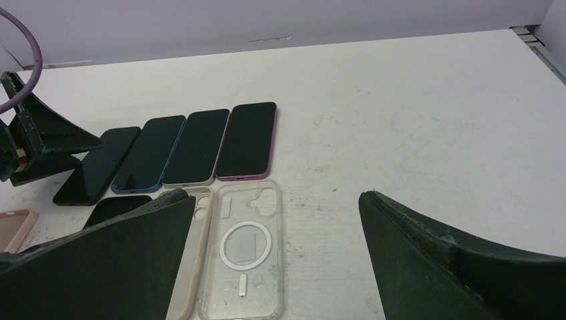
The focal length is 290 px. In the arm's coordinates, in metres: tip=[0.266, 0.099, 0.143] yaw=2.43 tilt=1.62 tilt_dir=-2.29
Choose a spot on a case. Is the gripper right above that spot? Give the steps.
Case: pixel (242, 286)
Spot straight below the gripper: (303, 293)
Error right in the picture ≈ -0.057 m
Error up in the picture ≈ 0.009 m
Picture right, in the arm's axes = (cos(yaw), sin(yaw)) = (cos(2.43), sin(2.43)) = (-0.757, 0.653)
Picture up, in the arm's axes = (-sin(yaw), cos(yaw)) = (-0.653, -0.757)
Move = error right · picture right + error up · picture up = -0.057 · (-0.757, 0.653) + 0.009 · (-0.653, -0.757) = (0.037, -0.044) m
Target = tip + move = (0.266, 0.099) + (0.037, -0.044) = (0.303, 0.055) m
Length of the move = √(0.037² + (-0.044)²) = 0.057 m
Lined up (within 0.02 m)? 0.057 ≥ 0.02, so no
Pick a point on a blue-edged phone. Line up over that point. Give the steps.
Blue-edged phone: pixel (140, 173)
Spot straight below the gripper: (303, 293)
Error right in the picture ≈ -0.211 m
Error up in the picture ≈ 0.165 m
Picture right, in the arm's axes = (cos(yaw), sin(yaw)) = (cos(2.43), sin(2.43)) = (-0.757, 0.653)
Picture up, in the arm's axes = (-sin(yaw), cos(yaw)) = (-0.653, -0.757)
Move = error right · picture right + error up · picture up = -0.211 · (-0.757, 0.653) + 0.165 · (-0.653, -0.757) = (0.052, -0.263) m
Target = tip + move = (0.266, 0.099) + (0.052, -0.263) = (0.318, -0.164) m
Length of the move = √(0.052² + (-0.263)²) = 0.268 m
Lined up before the move (within 0.02 m)? 0.268 ≥ 0.02, so no
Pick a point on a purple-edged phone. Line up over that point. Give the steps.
Purple-edged phone: pixel (242, 165)
Spot straight below the gripper: (303, 293)
Error right in the picture ≈ -0.069 m
Error up in the picture ≈ 0.160 m
Picture right, in the arm's axes = (cos(yaw), sin(yaw)) = (cos(2.43), sin(2.43)) = (-0.757, 0.653)
Picture up, in the arm's axes = (-sin(yaw), cos(yaw)) = (-0.653, -0.757)
Move = error right · picture right + error up · picture up = -0.069 · (-0.757, 0.653) + 0.160 · (-0.653, -0.757) = (-0.052, -0.166) m
Target = tip + move = (0.266, 0.099) + (-0.052, -0.166) = (0.214, -0.067) m
Length of the move = √((-0.052)² + (-0.166)²) = 0.174 m
Lined up before the move (within 0.02 m)? 0.174 ≥ 0.02, so no
